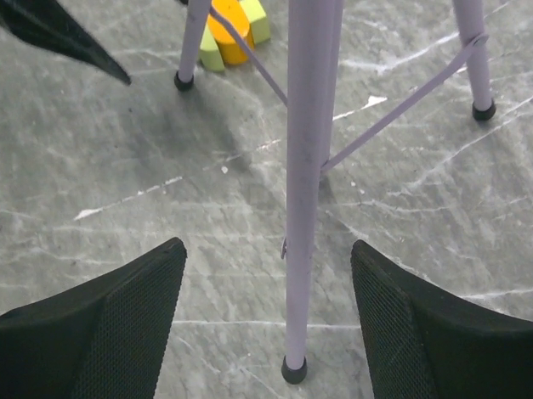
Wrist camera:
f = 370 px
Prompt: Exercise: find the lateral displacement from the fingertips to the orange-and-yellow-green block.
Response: Left 2.2 inches

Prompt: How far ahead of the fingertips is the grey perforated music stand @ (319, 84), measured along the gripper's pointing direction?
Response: Approximately 1.0 inches

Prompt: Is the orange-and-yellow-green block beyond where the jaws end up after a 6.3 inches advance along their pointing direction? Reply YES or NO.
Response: YES

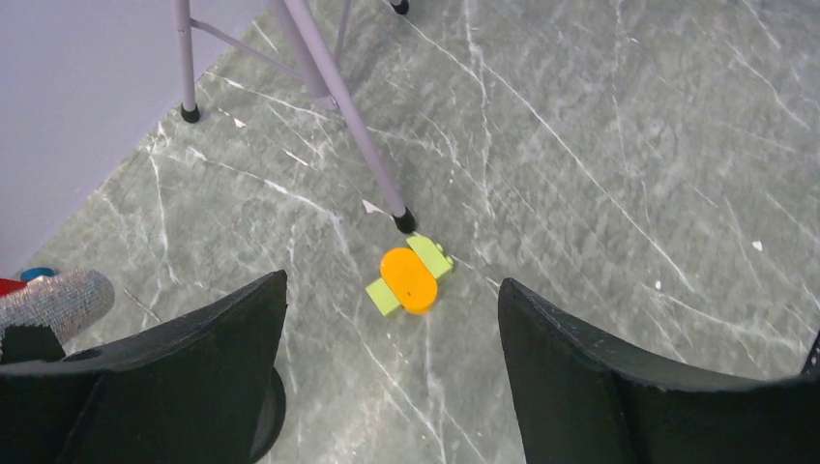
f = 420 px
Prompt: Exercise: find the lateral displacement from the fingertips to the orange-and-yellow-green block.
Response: Right 0.5 inches

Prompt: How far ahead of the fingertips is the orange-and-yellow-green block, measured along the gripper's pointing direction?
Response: Approximately 5.6 inches

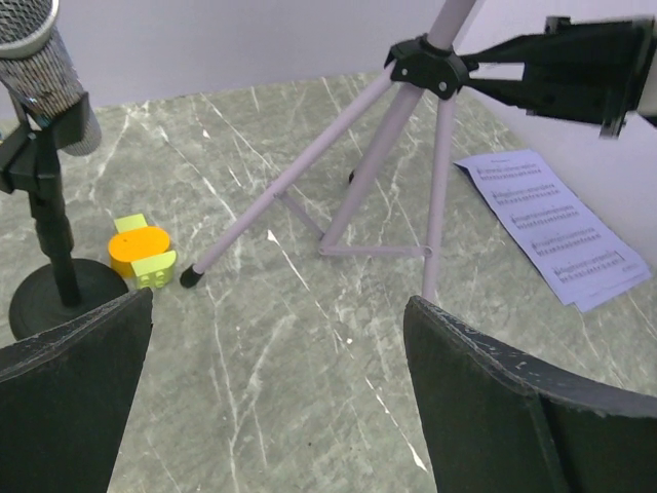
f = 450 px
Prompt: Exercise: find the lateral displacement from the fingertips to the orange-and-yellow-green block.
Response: Left 6.1 inches

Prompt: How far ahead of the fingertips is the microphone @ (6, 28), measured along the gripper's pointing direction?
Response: Approximately 4.4 inches

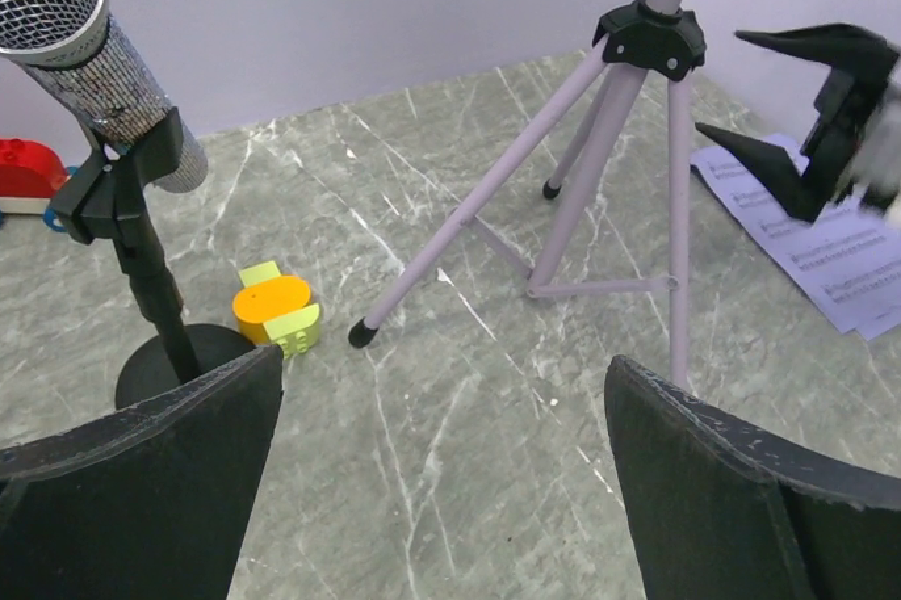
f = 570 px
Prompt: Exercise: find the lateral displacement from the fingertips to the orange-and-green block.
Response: Left 6.0 inches

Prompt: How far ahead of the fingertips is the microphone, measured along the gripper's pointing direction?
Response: Approximately 4.2 inches

